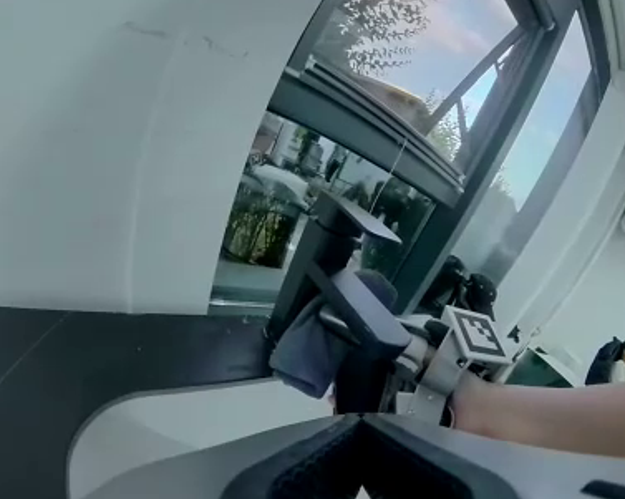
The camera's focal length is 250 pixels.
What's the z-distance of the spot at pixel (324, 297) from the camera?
0.235 m.
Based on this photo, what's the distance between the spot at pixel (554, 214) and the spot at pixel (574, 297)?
2.273 m.
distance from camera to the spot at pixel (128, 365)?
0.195 m.
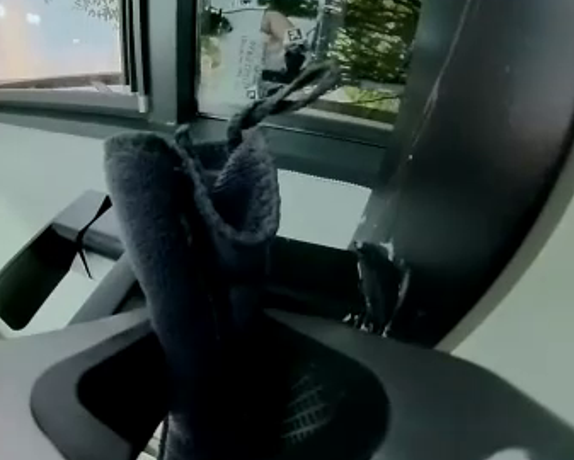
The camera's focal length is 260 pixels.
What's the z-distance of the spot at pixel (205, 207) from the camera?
0.070 m.
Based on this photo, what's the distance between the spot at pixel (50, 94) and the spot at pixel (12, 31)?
0.330 m.
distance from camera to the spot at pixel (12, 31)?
0.328 m.
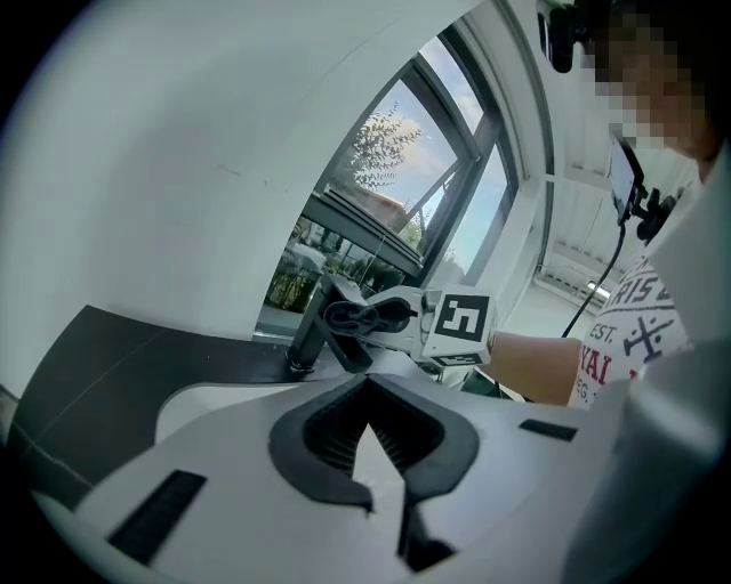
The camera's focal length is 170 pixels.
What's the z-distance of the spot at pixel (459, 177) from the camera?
0.887 m.
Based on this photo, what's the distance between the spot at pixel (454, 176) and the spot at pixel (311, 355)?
1.227 m.
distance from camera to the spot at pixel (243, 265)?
0.255 m.
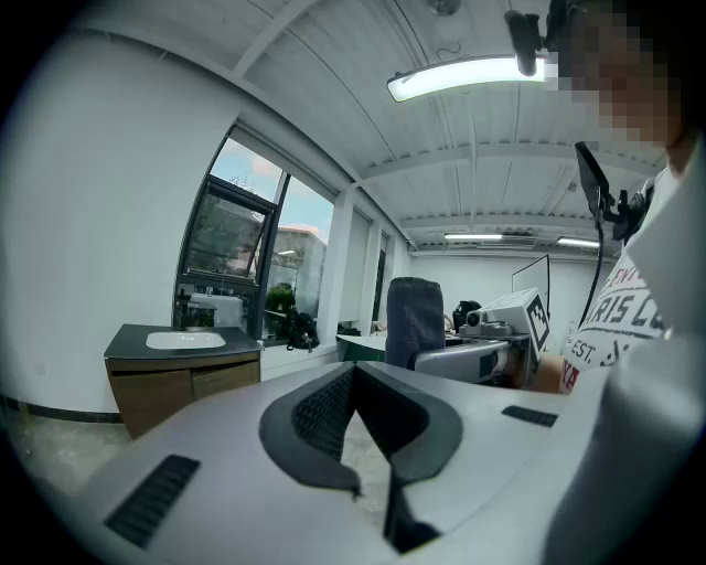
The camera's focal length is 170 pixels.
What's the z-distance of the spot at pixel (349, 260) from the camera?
2.710 m.
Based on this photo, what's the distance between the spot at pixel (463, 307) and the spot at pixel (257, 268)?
2.495 m.
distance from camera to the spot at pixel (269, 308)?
1.827 m.
